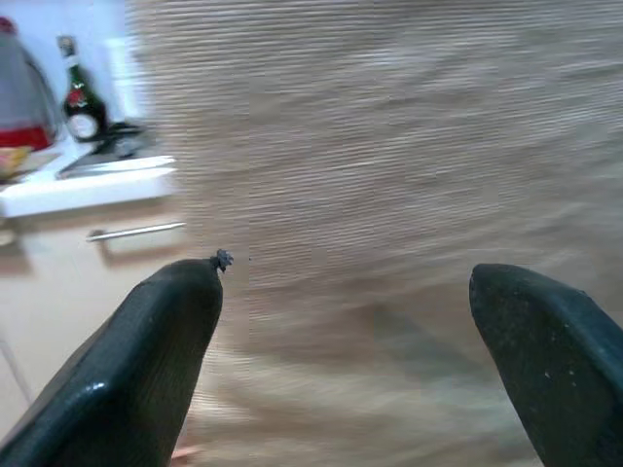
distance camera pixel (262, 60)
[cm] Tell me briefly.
Pixel (262, 60) lies at roughly 12.6 cm from the camera.
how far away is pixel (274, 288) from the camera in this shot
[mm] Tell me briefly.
The distance between the lens and pixel (274, 288) is 156 mm.
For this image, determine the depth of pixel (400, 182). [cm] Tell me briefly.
The estimated depth of pixel (400, 182) from the camera is 14.4 cm.
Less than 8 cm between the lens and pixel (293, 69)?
No.
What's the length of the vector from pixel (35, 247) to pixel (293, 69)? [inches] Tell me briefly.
Measured point to point, pixel (35, 247) and pixel (293, 69) are 26.2 in apart.
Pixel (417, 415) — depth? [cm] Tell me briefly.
Along the camera's viewing axis, pixel (417, 415) is 21.2 cm out.
